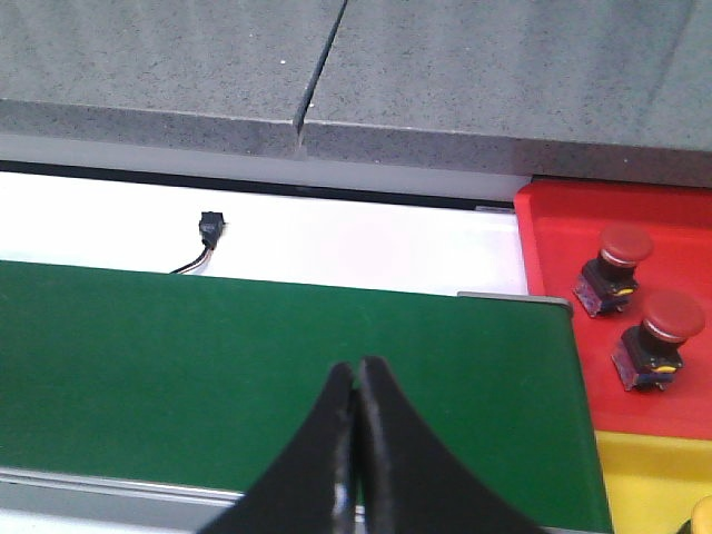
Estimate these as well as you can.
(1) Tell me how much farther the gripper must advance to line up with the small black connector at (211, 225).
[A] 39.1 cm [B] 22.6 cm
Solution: A
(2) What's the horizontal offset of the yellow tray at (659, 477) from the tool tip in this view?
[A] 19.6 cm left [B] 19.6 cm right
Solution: B
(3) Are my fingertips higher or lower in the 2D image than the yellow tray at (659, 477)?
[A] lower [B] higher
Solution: B
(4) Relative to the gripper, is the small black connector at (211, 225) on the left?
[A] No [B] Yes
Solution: B
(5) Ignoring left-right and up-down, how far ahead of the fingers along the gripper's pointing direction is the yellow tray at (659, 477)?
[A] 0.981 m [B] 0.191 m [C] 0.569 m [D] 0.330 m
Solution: B
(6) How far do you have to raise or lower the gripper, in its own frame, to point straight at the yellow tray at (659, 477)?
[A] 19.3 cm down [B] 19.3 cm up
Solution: A
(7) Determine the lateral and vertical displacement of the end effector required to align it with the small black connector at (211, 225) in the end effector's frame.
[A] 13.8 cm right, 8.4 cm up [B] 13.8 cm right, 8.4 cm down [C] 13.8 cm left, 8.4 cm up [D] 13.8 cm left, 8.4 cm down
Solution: D
